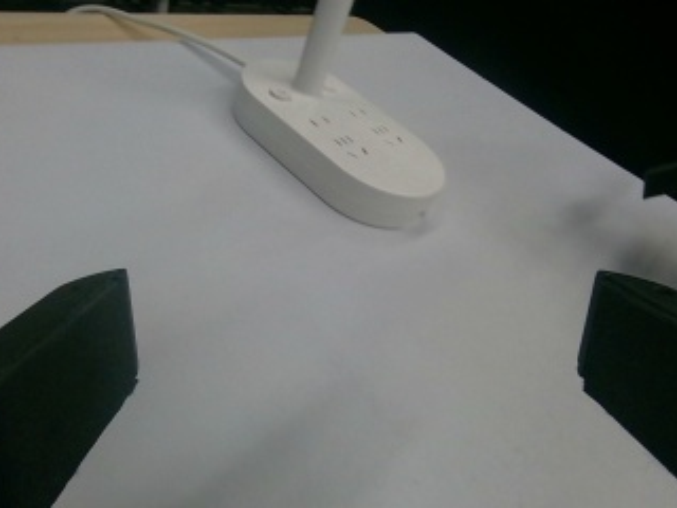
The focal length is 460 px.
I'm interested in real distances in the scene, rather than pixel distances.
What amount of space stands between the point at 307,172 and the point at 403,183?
64 mm

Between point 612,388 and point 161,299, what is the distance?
0.615 ft

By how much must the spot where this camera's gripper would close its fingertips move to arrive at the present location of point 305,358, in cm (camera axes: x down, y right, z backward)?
(4.3, -2.0, -10.7)

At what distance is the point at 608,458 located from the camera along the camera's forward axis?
246 millimetres

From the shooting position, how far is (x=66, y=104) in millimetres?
288

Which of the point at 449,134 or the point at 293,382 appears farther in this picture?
the point at 449,134

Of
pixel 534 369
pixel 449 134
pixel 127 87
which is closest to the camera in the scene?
pixel 534 369

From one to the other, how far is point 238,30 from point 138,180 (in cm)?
32.3

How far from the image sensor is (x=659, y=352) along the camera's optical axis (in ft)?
0.247

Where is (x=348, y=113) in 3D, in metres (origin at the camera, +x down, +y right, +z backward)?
(-0.106, 0.007, -0.347)

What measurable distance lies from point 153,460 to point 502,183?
367 mm

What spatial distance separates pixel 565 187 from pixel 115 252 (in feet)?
1.377

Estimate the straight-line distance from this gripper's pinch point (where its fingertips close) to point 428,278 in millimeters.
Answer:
190

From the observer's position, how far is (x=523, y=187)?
0.433 metres

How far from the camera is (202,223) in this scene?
25.9 centimetres

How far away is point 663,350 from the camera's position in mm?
75

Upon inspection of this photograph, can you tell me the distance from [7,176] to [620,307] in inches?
10.80

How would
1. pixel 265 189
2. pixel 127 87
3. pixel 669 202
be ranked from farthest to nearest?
pixel 669 202 → pixel 127 87 → pixel 265 189

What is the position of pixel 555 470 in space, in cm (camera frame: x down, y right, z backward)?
(10.6, 10.6, -22.9)

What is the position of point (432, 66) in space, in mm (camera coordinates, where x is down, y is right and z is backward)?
(-235, 117, -582)

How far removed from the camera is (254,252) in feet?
0.843

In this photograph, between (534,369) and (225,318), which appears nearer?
(225,318)

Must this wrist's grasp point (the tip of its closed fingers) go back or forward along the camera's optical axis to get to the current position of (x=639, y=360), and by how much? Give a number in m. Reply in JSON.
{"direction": "back", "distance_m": 0.036}

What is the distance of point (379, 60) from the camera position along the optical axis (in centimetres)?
53.1

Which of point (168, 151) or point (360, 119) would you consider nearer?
point (168, 151)

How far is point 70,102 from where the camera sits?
0.290 metres

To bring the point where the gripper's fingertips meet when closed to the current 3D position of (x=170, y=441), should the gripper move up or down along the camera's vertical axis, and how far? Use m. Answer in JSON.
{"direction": "down", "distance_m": 0.065}
